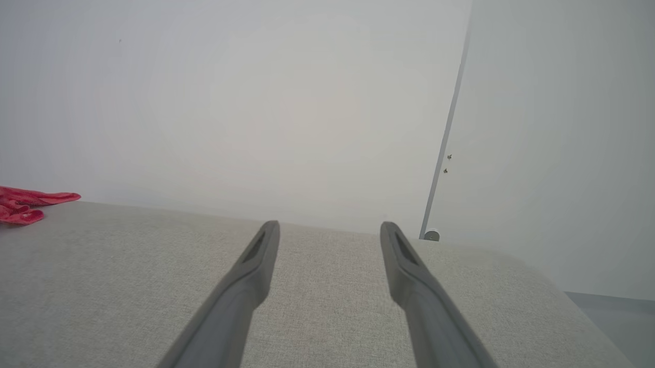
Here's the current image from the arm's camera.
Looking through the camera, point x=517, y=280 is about 38 cm away.
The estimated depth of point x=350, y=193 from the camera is 66 cm.
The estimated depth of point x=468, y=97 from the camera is 62 cm.
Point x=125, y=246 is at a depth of 37 cm.
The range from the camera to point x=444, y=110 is 58 cm.
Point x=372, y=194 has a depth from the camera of 66 cm.
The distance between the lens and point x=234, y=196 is 70 cm.
